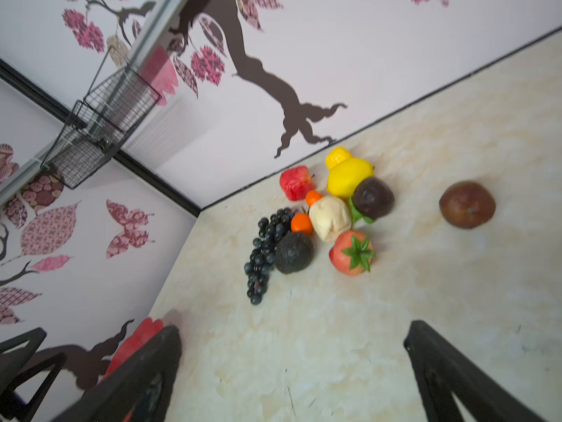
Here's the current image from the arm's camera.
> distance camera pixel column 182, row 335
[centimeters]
55.8
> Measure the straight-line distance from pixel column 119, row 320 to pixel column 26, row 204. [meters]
0.378
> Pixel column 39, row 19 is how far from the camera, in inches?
22.7
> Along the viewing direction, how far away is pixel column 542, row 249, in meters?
0.219
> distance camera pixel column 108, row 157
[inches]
29.8
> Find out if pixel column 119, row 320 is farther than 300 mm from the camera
Yep.
